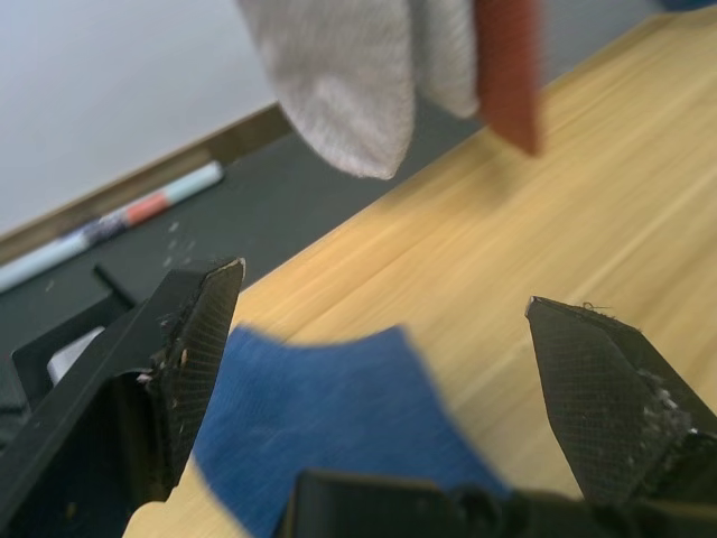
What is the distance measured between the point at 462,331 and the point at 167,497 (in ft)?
0.588

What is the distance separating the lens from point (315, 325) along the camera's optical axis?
0.769 feet

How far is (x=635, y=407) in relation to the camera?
69 mm

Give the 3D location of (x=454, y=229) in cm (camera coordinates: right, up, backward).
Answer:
(5.9, 2.5, -26.8)

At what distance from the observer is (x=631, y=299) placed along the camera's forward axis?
23.2 cm

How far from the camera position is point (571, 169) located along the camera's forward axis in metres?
0.283

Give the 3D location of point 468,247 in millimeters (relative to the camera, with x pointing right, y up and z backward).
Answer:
(66, 14, -260)

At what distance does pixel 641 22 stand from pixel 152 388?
449 mm

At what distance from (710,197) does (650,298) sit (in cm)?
8.3

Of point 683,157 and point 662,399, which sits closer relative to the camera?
point 662,399

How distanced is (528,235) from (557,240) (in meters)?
0.016

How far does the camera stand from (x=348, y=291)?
0.815 ft

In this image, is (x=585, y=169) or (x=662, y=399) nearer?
(x=662, y=399)

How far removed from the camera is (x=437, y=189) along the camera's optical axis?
28.8cm

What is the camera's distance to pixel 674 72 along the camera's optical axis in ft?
1.041

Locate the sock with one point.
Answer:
(325, 391)

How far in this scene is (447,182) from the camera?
0.953ft

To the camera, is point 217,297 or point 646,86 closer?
point 217,297
